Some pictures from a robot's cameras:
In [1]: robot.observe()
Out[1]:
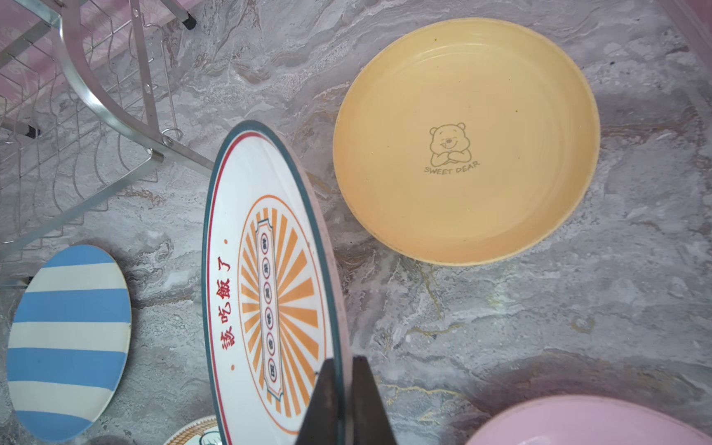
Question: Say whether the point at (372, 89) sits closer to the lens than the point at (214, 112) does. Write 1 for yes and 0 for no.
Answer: 1

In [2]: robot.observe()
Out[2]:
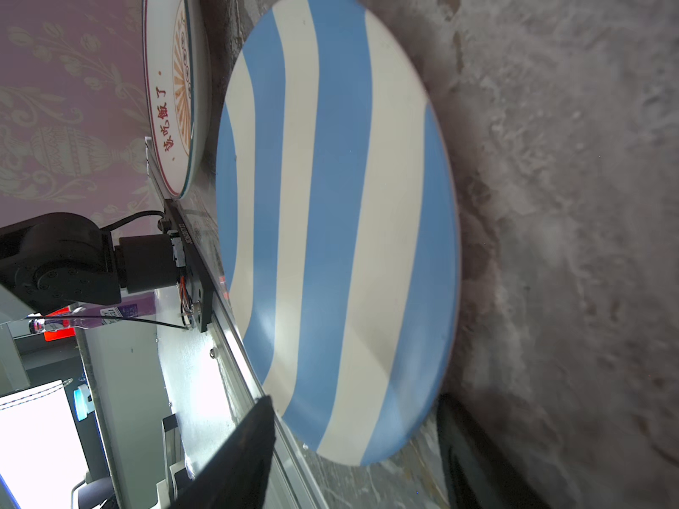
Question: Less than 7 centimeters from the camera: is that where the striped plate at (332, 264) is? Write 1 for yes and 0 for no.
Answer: 0

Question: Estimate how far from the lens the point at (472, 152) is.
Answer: 7.9 centimeters

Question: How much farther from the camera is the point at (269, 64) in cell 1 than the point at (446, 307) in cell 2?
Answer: 24.5 centimeters

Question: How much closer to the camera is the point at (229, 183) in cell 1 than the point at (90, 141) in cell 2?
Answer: 35.1 centimeters

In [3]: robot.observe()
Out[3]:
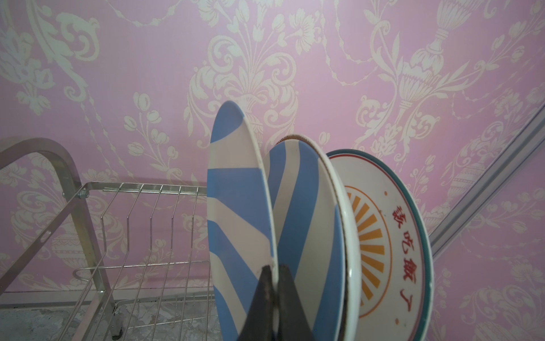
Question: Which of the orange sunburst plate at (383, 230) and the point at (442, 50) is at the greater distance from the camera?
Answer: The point at (442, 50)

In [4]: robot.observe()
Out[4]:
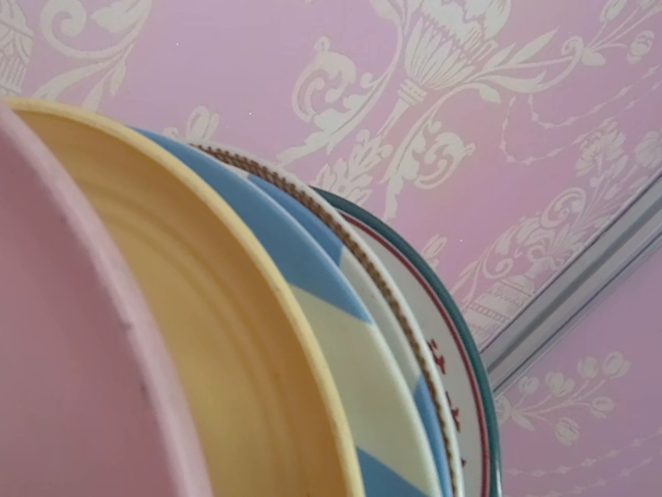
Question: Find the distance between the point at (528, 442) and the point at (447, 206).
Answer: 28.9 centimeters

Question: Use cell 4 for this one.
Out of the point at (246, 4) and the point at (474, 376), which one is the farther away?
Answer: The point at (246, 4)

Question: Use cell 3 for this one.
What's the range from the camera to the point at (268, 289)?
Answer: 7.5 centimeters

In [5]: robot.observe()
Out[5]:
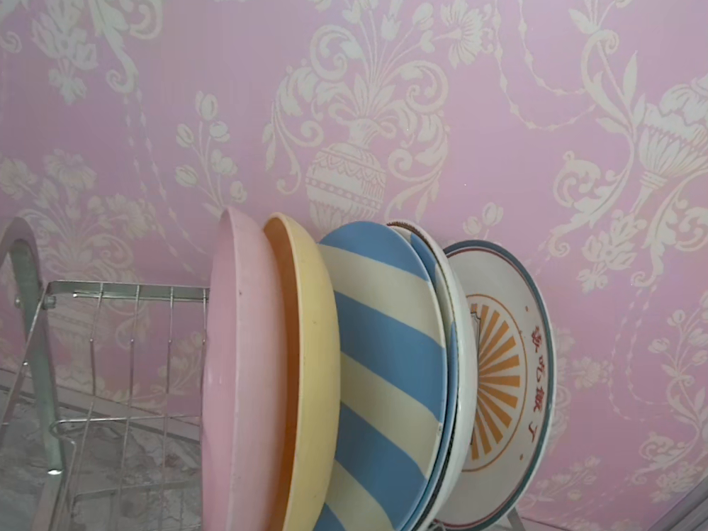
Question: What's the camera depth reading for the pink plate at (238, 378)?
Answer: 20.5 centimeters

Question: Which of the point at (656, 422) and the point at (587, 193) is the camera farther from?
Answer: The point at (656, 422)

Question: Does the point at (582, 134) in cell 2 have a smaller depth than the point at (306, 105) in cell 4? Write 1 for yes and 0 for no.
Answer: 1

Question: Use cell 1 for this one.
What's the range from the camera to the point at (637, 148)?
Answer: 22.0 centimeters

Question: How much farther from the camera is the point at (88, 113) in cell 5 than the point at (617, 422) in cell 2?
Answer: 45.3 centimeters

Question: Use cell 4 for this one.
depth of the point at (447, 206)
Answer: 54.5 centimeters

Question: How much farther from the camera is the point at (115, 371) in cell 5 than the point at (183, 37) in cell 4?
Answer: 34.7 centimeters

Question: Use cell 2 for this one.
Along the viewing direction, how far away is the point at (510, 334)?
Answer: 7.7 centimeters

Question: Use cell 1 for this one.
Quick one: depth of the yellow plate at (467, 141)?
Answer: 24.8 centimeters

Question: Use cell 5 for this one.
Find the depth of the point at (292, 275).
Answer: 24.1 centimeters

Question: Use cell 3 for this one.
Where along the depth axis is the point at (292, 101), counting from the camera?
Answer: 31.2 centimeters

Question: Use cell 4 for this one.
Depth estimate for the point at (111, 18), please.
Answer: 31.2 centimeters

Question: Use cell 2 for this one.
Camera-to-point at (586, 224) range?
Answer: 6.1 centimeters

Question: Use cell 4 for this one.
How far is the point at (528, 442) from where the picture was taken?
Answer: 69.7 centimeters

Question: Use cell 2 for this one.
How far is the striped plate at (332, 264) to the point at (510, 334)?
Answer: 6.9 centimeters

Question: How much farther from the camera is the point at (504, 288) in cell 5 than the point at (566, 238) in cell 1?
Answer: 10.2 centimeters

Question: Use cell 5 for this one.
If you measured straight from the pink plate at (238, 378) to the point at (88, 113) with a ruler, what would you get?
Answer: 41.5 centimeters

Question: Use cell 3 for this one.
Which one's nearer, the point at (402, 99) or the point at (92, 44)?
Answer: The point at (92, 44)

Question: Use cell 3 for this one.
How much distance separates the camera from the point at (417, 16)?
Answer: 28.0 centimeters

